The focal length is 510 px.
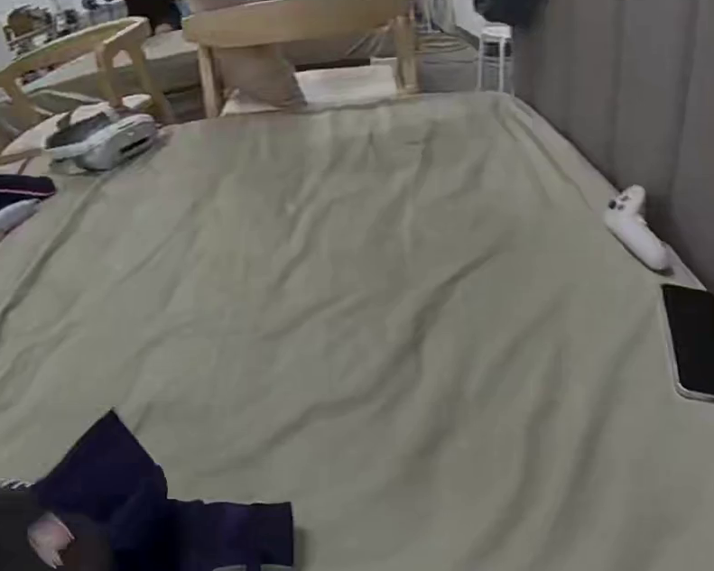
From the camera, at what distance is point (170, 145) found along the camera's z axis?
0.969 m

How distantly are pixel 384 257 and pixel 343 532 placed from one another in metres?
0.323

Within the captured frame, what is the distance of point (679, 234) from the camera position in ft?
1.777

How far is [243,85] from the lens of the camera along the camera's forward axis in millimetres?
1203

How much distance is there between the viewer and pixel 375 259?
56.5 cm

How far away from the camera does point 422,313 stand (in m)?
0.485

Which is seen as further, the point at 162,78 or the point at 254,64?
the point at 162,78

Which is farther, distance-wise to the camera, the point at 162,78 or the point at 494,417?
the point at 162,78

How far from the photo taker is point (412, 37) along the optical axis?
1175 millimetres

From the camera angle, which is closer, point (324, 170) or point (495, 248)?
point (495, 248)

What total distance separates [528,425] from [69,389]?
408 millimetres

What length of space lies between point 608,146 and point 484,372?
0.464m

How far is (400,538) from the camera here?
304 millimetres

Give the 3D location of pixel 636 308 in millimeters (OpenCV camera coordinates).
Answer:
(283, 15, 476)

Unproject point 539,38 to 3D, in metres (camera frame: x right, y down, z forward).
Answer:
(0.343, -0.448, 0.846)

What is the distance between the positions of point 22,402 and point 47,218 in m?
0.460

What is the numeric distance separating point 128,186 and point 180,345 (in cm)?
47.1

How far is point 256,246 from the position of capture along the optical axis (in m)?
0.604

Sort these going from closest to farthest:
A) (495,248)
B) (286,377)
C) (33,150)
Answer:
(286,377) → (495,248) → (33,150)

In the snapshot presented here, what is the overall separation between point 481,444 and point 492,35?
6.582ft

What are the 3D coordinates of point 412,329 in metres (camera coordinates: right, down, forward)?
(0.051, 0.040, 0.469)

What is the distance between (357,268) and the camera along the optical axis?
552 mm

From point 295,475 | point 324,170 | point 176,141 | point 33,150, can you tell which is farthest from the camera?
point 33,150
